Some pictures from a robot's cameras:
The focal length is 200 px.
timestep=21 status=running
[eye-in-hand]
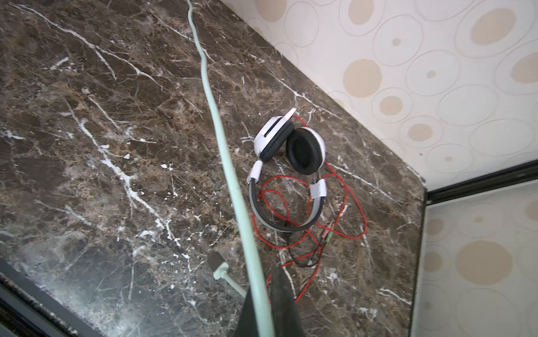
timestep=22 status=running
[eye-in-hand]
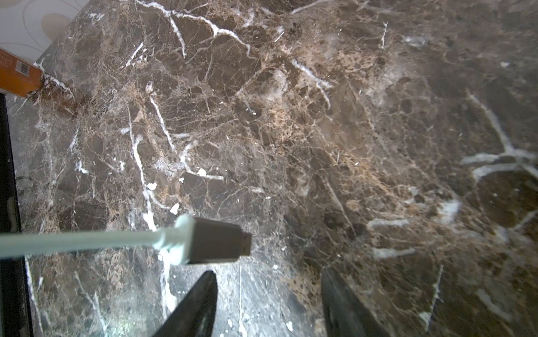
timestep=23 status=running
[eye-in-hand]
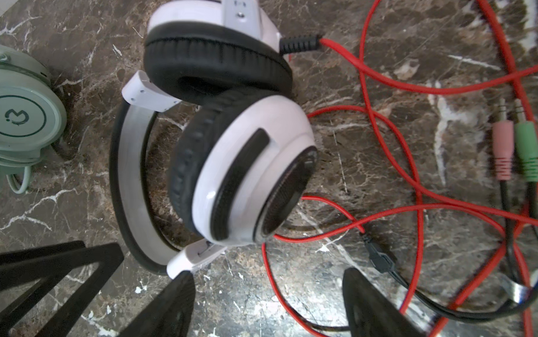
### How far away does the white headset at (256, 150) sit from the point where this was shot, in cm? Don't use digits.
Nine centimetres

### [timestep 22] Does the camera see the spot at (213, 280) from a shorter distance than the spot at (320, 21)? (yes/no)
Yes

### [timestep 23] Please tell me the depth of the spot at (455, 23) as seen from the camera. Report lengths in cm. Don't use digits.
Fourteen centimetres

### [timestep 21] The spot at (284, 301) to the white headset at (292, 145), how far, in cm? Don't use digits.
Thirty-nine centimetres

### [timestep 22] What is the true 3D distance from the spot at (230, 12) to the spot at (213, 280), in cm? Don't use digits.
Twenty-six centimetres

